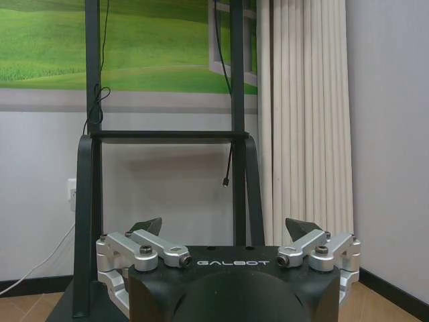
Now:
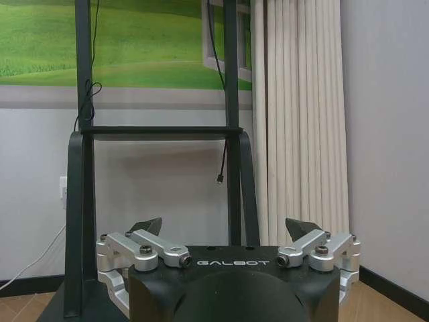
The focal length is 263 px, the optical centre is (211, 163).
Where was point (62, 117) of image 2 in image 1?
[71, 121]
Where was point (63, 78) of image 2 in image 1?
[72, 81]
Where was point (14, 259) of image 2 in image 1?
[23, 259]
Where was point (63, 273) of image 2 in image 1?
[71, 273]
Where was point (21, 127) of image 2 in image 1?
[31, 130]
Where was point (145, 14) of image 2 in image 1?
[152, 19]
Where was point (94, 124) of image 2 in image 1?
[103, 128]
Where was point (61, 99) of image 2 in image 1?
[70, 103]
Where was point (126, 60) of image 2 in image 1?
[134, 64]
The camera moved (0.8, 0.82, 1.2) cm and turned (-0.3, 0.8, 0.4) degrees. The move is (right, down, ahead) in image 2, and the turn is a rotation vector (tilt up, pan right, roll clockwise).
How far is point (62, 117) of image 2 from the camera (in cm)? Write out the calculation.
Match in image 1: (71, 121)
Lens distortion: small
With the camera's turn undone = (71, 121) rotated by (0.3, -0.8, -0.4) degrees = (66, 120)
Parallax in x = 66 - 62 = 4 px, too small to triangulate
Depth ≈ 99.7 cm
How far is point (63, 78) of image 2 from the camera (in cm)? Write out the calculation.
Match in image 1: (72, 81)
Lens distortion: small
With the camera's turn undone = (72, 81) rotated by (0.3, -0.8, -0.4) degrees = (66, 80)
Parallax in x = 66 - 63 = 3 px, too small to triangulate
Depth ≈ 99.4 cm
